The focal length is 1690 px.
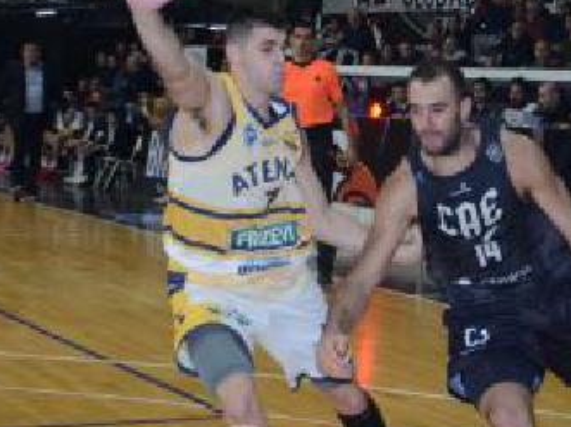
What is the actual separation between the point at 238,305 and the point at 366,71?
1029 cm

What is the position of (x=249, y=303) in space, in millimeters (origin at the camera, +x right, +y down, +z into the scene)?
(-104, 261, 4882)

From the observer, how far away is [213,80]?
4.72 m

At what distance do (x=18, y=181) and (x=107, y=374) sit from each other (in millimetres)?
10103

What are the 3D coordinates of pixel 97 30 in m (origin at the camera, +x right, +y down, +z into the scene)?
(-2.98, -2.92, 27.10)

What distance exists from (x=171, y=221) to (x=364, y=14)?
550 inches

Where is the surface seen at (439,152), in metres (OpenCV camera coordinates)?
(0.43, -0.17, 4.68)

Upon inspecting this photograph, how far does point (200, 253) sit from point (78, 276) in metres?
7.12

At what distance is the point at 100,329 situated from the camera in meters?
9.53

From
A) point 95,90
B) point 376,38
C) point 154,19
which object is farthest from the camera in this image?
point 95,90

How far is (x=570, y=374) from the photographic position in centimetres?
517

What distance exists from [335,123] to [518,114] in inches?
62.1

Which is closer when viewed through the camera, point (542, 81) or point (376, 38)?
point (542, 81)

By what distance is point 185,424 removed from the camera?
22.8 ft

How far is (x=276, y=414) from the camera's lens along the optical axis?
23.7 ft

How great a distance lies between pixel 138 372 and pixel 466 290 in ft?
11.5

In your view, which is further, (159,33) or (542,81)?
(542,81)

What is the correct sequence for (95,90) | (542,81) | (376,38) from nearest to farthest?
(542,81) → (376,38) → (95,90)

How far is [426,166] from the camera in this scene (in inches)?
188

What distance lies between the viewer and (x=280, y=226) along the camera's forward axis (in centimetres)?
494

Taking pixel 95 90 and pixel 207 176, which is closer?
pixel 207 176

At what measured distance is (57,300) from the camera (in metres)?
10.7

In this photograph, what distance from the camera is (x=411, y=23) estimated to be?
65.3 ft
